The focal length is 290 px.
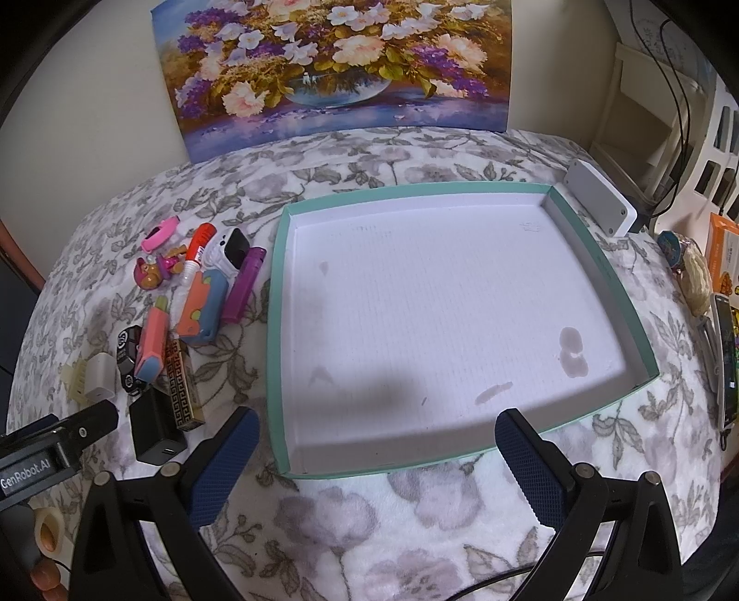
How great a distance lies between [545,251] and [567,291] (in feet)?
0.158

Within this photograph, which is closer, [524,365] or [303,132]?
[524,365]

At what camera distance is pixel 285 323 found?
0.206 meters

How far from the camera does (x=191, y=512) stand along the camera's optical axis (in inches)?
2.02

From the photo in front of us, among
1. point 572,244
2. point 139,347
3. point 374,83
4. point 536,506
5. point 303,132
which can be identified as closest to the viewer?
point 536,506

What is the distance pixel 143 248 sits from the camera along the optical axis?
10.39 inches

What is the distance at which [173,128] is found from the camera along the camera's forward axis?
1.215ft

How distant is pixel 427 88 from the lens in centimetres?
32.0

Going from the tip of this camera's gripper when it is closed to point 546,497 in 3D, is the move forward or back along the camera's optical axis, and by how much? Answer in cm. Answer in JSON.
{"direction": "back", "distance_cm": 6.8}

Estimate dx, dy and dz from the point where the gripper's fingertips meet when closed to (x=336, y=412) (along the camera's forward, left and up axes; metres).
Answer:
(0.051, 0.026, -0.020)

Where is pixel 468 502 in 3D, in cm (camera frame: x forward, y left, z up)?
(14.8, -5.9, -11.1)

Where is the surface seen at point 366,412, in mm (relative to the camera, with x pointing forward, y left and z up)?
(180, 6, -56)

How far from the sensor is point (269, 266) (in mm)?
249

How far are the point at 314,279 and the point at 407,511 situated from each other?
0.190 m

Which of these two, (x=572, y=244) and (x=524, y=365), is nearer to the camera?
(x=524, y=365)

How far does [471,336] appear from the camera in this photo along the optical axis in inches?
7.83

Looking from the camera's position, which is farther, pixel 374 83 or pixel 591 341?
pixel 374 83

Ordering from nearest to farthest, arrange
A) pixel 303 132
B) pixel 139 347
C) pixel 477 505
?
pixel 477 505 < pixel 139 347 < pixel 303 132

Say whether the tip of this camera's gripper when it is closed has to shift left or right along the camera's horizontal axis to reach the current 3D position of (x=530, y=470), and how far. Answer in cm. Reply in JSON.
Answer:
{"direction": "right", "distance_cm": 4.9}

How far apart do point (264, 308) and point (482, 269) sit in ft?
0.615

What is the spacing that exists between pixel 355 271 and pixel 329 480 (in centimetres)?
16.2

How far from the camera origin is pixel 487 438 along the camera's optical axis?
16.5cm

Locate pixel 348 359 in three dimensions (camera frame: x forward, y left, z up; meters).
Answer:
(0.197, 0.018, -0.024)

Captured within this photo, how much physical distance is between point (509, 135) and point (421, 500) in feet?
1.726

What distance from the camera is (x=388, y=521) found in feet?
0.479

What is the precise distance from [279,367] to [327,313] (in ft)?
0.197

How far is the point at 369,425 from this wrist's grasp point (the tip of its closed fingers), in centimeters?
5.4
